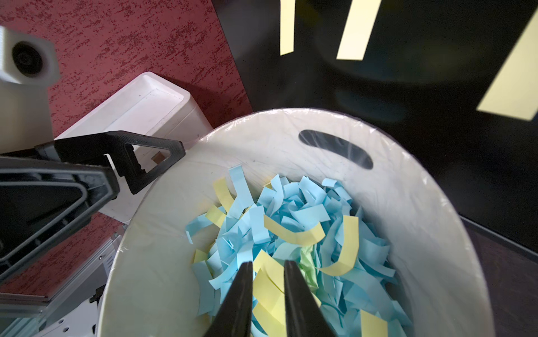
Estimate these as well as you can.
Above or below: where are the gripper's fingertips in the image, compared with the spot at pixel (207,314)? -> above
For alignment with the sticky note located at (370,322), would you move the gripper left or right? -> right
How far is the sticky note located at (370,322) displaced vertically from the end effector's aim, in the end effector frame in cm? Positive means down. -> 8.1
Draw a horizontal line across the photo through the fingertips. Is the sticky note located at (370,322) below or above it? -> below
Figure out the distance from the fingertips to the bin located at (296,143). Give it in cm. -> 17.3
